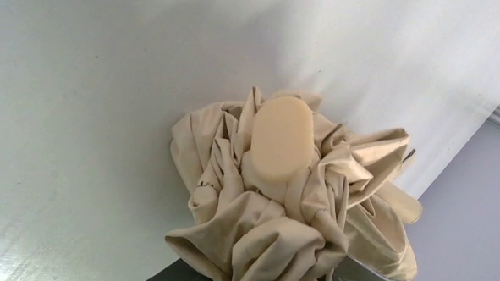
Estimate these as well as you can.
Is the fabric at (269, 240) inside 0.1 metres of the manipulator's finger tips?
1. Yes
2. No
1.
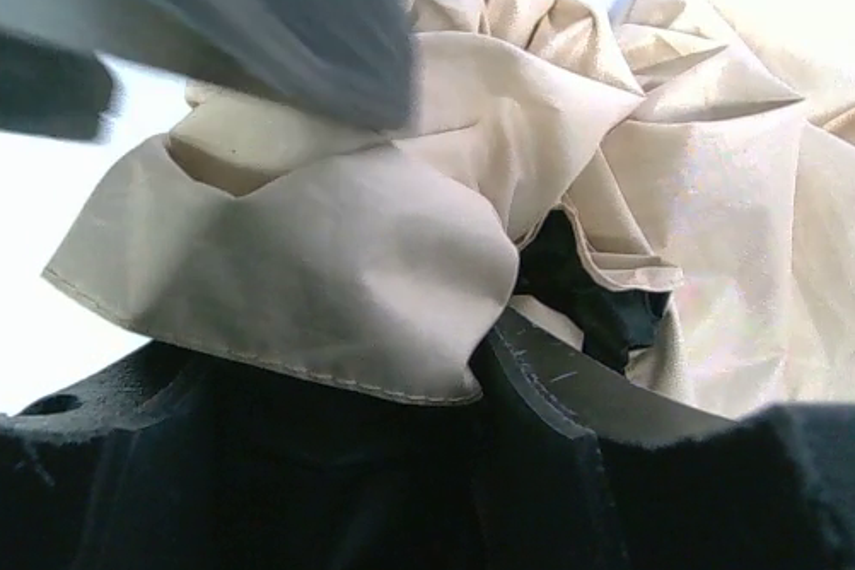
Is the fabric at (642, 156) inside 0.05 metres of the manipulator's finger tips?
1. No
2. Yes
1.
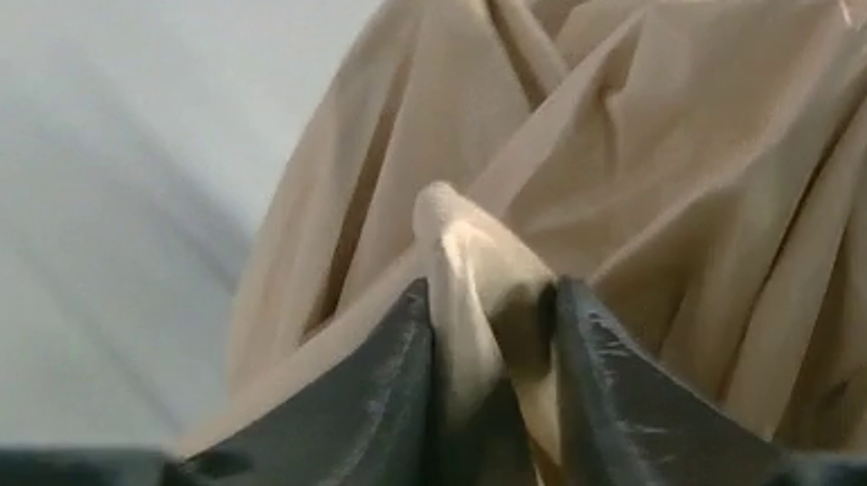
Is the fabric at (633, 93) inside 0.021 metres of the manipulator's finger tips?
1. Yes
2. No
2.
